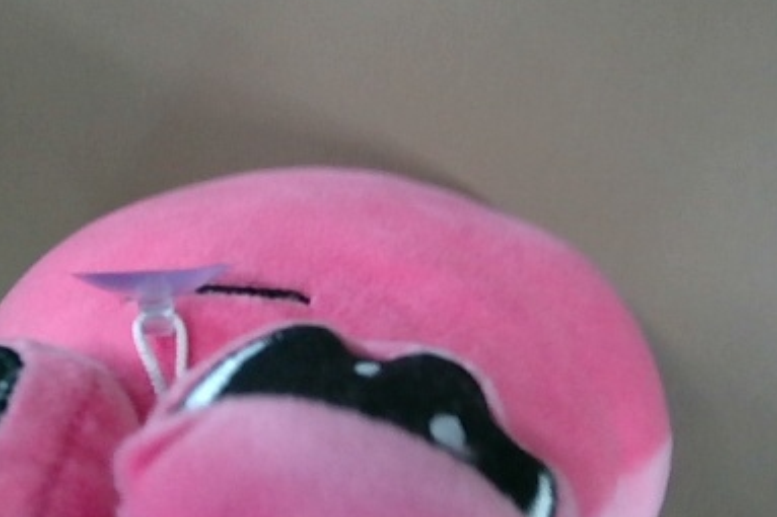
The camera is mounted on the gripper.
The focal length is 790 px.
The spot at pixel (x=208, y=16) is 0 cm above the tabletop.
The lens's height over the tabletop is 26 cm.
